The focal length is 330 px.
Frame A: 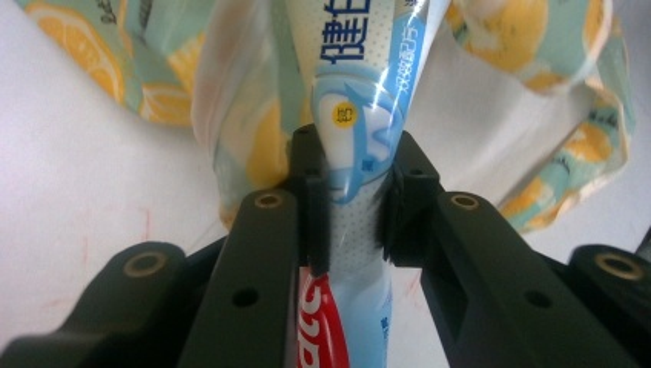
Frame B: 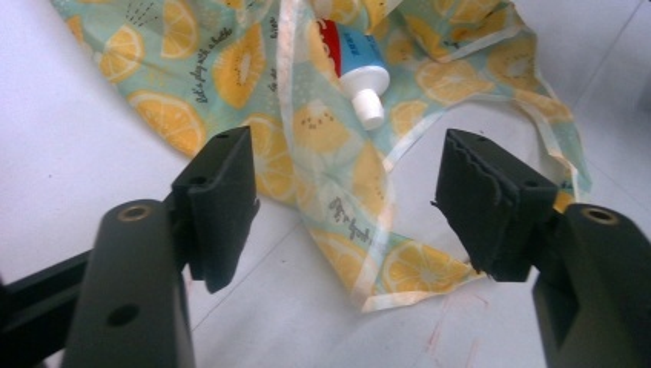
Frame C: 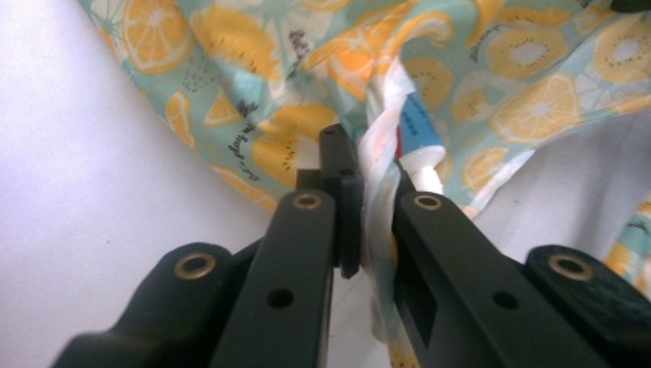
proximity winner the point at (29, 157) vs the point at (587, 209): The point at (29, 157)
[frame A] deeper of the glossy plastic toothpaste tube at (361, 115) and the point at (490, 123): The point at (490, 123)
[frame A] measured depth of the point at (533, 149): 7.6 inches
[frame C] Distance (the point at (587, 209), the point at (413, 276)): 10.2 inches
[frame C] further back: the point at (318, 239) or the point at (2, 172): The point at (2, 172)
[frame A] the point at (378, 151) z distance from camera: 3.5 inches
